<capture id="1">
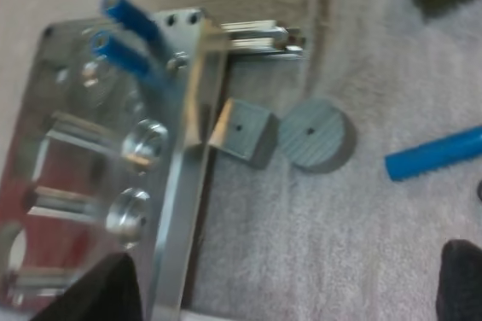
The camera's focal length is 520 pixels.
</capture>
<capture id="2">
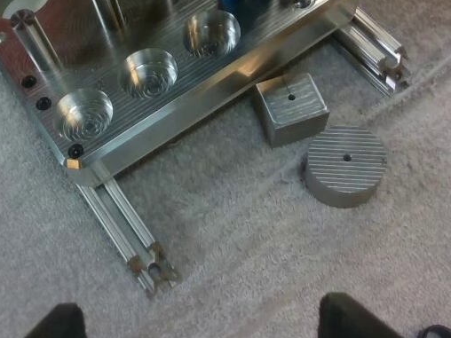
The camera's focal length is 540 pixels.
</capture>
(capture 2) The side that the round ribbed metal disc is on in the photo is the right.
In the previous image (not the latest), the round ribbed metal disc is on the right.
